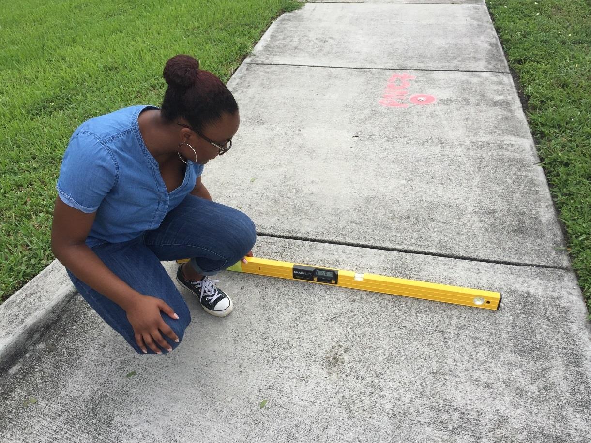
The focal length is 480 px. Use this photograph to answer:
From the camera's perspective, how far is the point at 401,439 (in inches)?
74.4

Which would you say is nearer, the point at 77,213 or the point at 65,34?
the point at 77,213

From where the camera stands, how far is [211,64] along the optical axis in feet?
15.6

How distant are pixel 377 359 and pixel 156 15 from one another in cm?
552

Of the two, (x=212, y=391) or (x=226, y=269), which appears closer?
(x=212, y=391)

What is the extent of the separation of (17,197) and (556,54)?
479 centimetres

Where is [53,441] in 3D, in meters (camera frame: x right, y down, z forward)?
(-0.97, 0.89, 1.93)

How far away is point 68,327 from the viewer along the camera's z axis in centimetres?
241

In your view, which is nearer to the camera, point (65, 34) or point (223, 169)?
point (223, 169)

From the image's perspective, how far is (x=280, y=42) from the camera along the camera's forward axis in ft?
17.8

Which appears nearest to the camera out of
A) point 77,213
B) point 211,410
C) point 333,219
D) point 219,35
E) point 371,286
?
point 77,213

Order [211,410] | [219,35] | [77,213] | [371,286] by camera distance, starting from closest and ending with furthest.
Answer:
[77,213] < [211,410] < [371,286] < [219,35]

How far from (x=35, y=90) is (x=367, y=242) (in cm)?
352

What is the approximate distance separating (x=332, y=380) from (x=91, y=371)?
43.3 inches

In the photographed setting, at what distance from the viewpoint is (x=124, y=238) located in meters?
2.05

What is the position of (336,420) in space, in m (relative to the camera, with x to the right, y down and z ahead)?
(0.17, 0.81, 1.96)

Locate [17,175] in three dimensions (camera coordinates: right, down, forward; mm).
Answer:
(-1991, -331, 3441)

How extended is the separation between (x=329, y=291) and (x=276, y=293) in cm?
28

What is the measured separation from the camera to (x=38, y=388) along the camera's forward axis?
7.01 ft

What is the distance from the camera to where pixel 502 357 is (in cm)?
218

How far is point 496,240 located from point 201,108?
1.92m

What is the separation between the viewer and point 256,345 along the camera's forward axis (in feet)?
7.50

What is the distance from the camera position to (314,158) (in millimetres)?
3566
